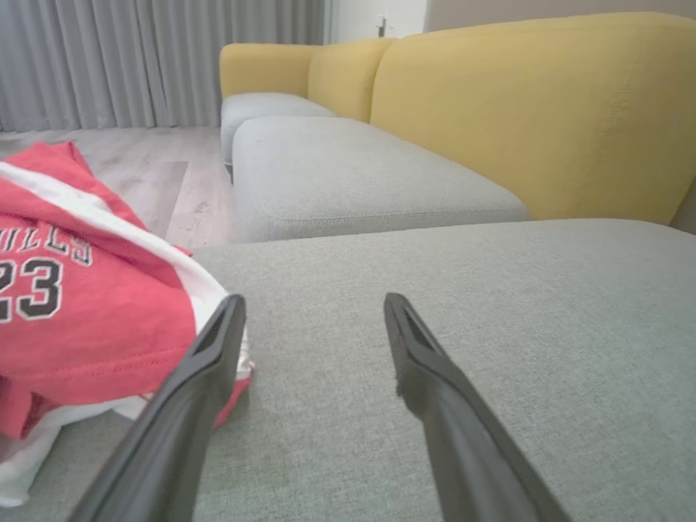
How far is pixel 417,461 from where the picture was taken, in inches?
The estimated depth of pixel 417,461 from the camera is 7.2 in.

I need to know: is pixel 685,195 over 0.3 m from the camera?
yep

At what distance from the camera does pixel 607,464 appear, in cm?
Pixel 607,464 has a depth from the camera of 19.4 cm.

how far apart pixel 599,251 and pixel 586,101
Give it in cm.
As the crow flies, pixel 599,251 to pixel 586,101 is 38.5 cm.

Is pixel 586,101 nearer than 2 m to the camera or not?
yep

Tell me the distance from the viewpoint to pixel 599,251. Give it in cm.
The camera is separated from pixel 599,251 by 43.7 cm.

